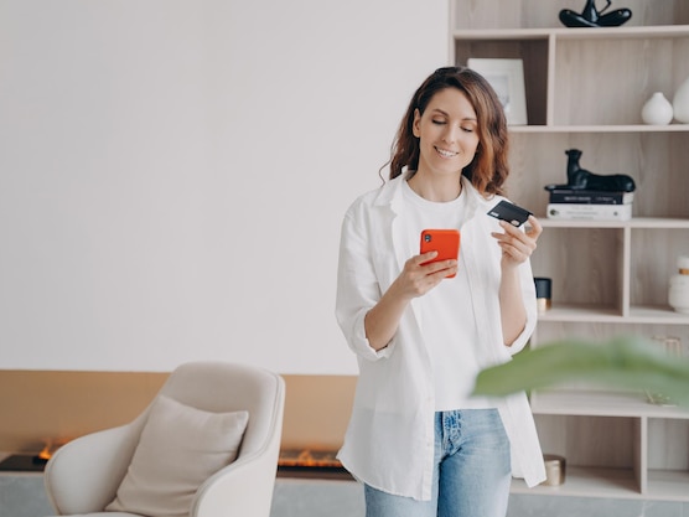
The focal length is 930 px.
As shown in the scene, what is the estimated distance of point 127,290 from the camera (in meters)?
3.48

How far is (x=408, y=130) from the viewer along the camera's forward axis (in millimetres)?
2076

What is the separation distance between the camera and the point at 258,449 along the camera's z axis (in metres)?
2.48

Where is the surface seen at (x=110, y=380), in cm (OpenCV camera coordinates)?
(-92, 48, 367)

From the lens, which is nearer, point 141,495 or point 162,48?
point 141,495

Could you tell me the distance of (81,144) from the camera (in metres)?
3.45

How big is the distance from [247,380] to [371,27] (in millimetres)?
1356

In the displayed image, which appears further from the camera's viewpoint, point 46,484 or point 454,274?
point 46,484

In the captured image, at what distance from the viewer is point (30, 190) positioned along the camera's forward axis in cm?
350

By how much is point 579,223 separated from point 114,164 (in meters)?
1.69

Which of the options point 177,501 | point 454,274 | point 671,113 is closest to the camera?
point 454,274

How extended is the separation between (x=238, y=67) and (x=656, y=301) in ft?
5.85

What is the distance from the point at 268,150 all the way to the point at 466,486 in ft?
5.82

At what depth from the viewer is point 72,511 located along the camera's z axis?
260 cm

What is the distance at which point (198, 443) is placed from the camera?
2575mm

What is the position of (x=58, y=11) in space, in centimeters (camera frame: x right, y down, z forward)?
(-104, -90, 341)

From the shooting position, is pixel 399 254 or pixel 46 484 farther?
pixel 46 484

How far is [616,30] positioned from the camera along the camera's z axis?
3.20 meters

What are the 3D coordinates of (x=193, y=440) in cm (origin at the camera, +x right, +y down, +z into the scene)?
(-42, 51, 259)

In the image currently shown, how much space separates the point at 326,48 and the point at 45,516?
201 cm

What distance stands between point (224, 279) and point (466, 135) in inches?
65.6

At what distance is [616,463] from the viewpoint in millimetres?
3593

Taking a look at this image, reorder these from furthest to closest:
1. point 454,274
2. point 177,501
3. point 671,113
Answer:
1. point 671,113
2. point 177,501
3. point 454,274
